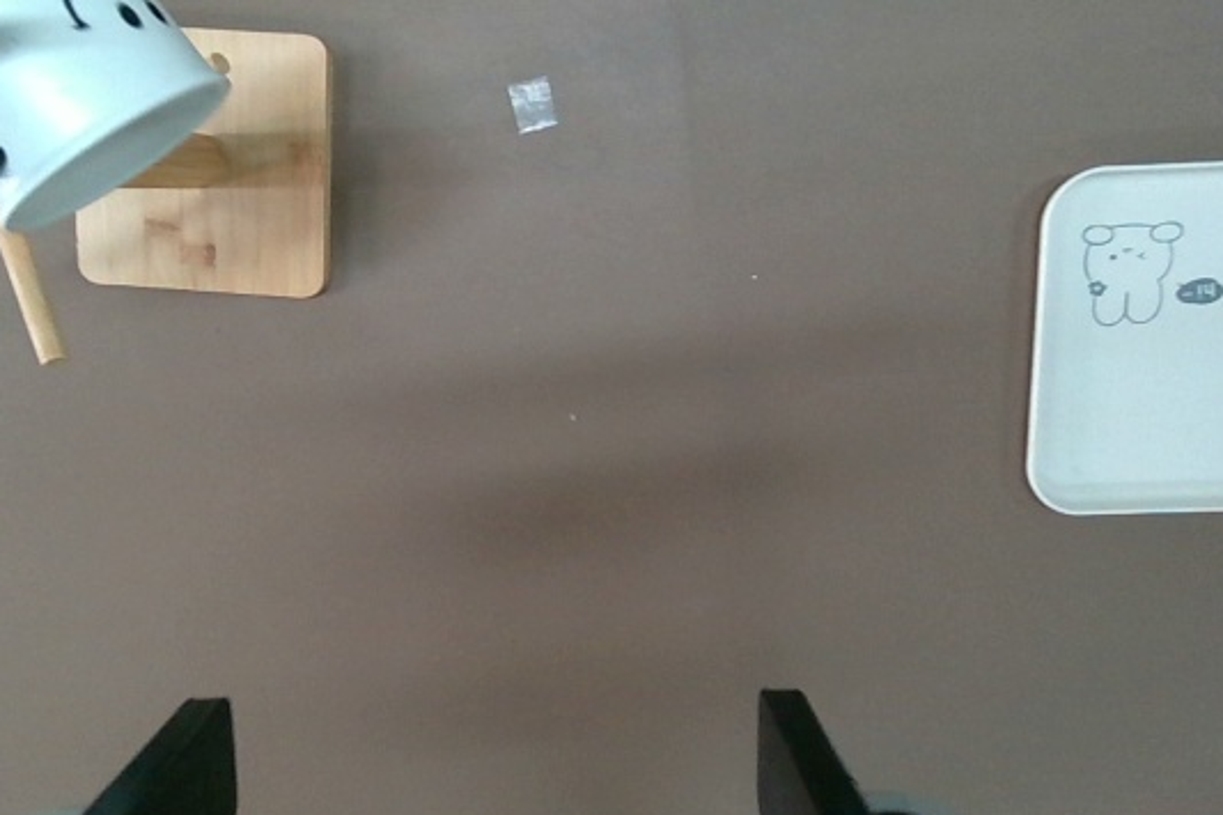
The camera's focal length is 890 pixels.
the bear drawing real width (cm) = 4.7
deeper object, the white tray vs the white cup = white tray
